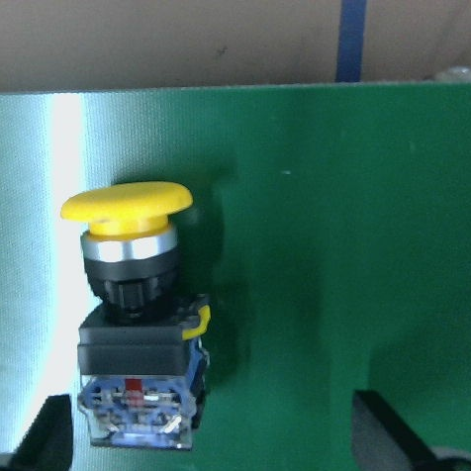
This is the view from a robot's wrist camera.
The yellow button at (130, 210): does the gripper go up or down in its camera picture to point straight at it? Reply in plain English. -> In image space, the end effector points at the yellow button at (130, 210) after moving up.
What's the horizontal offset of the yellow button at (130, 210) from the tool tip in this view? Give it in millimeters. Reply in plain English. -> The side-to-side move that centers the gripper on the yellow button at (130, 210) is 24 mm left.
